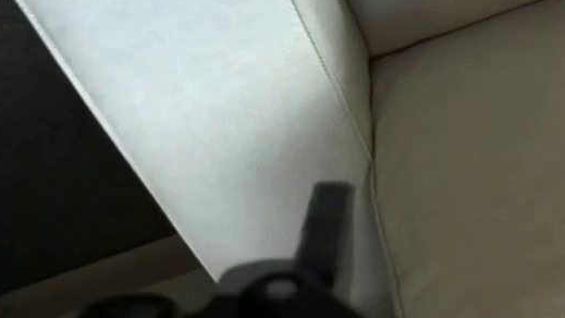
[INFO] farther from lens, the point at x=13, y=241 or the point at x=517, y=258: point at x=13, y=241
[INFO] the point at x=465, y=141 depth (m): 0.8
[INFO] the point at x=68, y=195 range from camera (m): 1.5
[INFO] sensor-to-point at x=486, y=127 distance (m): 0.8
